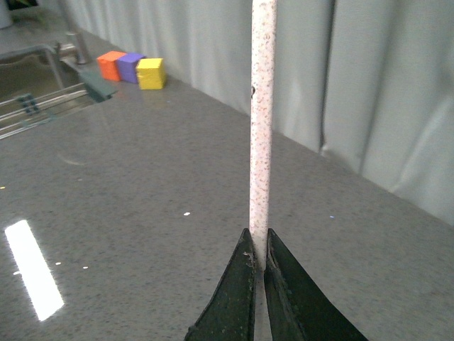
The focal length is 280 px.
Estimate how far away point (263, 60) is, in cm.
7.3
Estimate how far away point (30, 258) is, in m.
0.40
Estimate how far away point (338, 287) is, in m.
0.35
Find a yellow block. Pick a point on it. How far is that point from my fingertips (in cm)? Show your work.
Where the fingertips would meet: pixel (249, 237), depth ≈ 10.0 cm
Yellow block: pixel (150, 71), depth ≈ 73.2 cm
Ahead = object depth − fingertip depth = 73.2 − 10.0 = 63.2 cm
Right of the fingertips ≈ -20.7 cm
Down from the fingertips ≈ -28.9 cm
Straight-line distance = √(ahead² + right² + down²) = √(63.2² + (-20.7)² + (-28.9)²) = 72.5 cm
